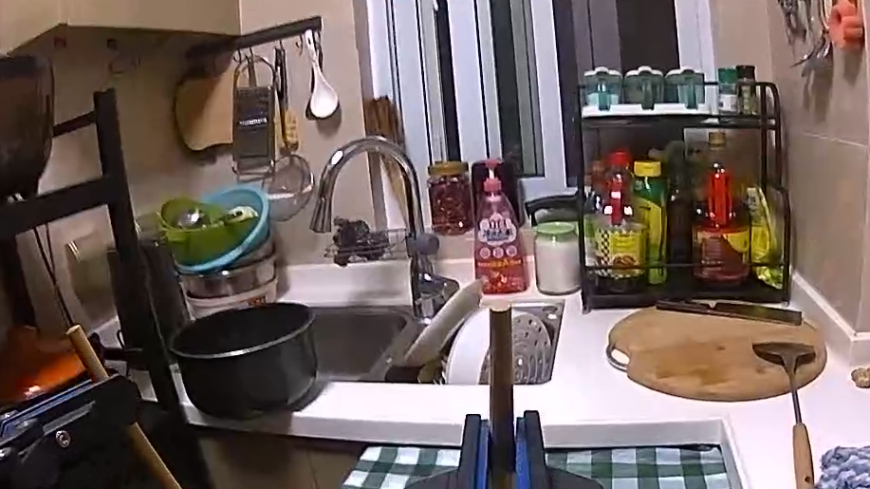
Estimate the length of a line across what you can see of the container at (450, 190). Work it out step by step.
Physical size ≈ 16.7 cm
Edges: (447, 160), (454, 235)
Size in pixels = √((454 - 447)² + (235 - 160)²) = 75 px
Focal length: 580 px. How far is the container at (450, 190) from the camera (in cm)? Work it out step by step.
Distance = focal length · physical size / size in pixels = 580 · 16.7 / 75 = 129.1 cm
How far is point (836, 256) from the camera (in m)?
0.81
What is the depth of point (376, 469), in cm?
74.4
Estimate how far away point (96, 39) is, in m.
0.97
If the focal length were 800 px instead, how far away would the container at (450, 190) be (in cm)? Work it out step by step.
Distance = focal length · physical size / size in pixels = 800 · 16.7 / 75 = 178.1 cm
